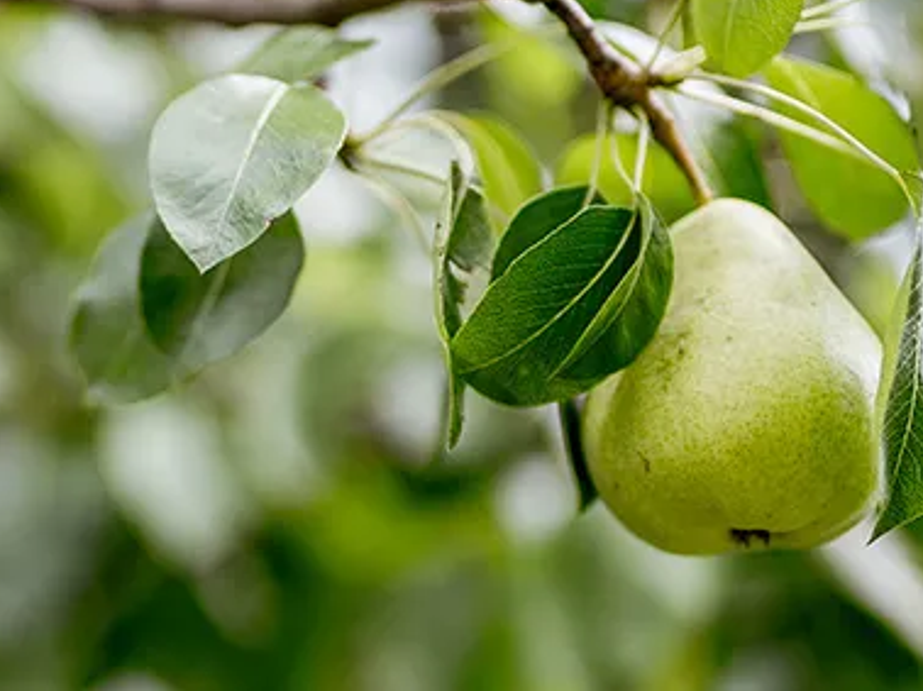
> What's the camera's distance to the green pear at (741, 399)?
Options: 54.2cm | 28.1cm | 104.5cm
54.2cm
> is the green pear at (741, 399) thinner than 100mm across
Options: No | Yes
Yes
